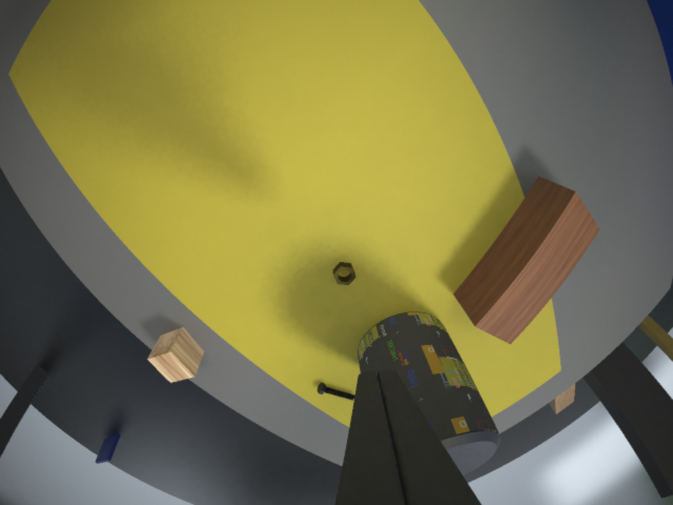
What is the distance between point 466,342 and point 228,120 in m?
0.25

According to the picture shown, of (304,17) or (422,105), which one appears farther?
(422,105)

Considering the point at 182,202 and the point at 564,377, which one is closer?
the point at 182,202

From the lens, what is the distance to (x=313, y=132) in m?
0.15

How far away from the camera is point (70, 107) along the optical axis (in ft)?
0.40

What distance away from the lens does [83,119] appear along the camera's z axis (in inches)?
5.01

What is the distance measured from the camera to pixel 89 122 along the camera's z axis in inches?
5.09

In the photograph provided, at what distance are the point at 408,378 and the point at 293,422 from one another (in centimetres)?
18.0

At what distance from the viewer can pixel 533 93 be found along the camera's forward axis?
5.65 inches

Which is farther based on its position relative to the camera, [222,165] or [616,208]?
[616,208]

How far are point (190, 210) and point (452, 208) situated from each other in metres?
0.17

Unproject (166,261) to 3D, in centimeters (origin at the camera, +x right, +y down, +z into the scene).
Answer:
(-11.7, 0.6, 17.7)

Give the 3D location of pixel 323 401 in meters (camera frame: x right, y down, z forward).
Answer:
(-0.012, 0.141, 0.252)

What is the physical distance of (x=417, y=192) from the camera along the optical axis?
0.17 metres

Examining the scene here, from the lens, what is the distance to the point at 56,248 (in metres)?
0.17

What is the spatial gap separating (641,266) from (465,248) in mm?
301

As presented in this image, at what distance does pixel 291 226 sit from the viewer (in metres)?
0.17
